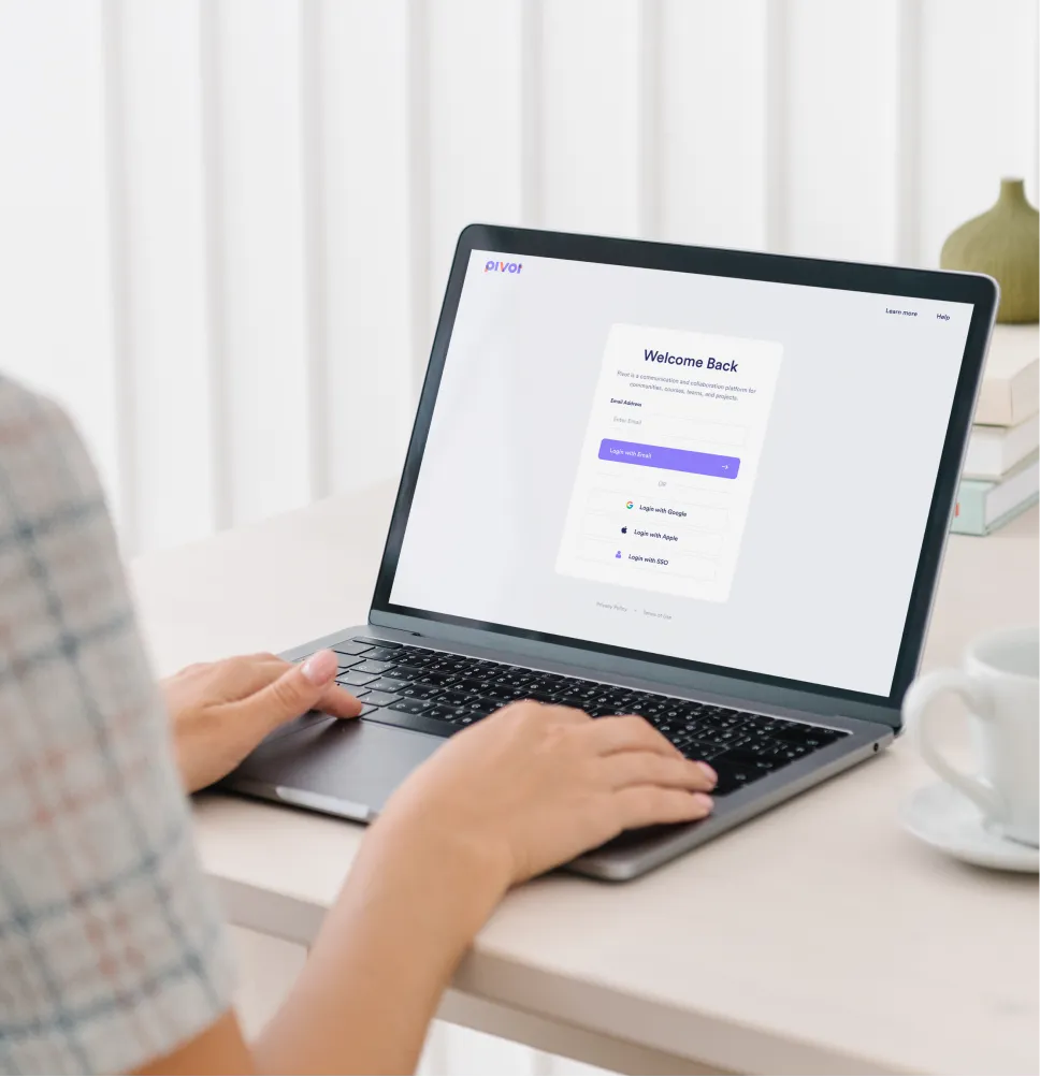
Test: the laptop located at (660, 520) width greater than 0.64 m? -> no
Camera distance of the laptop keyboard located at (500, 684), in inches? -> Its depth is about 47.3 in.
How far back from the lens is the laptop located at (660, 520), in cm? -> The laptop located at (660, 520) sits about 123.7 cm away.
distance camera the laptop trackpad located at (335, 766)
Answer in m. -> The laptop trackpad located at (335, 766) sits about 1.106 m away.
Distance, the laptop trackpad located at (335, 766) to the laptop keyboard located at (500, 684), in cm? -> ~12.0 cm
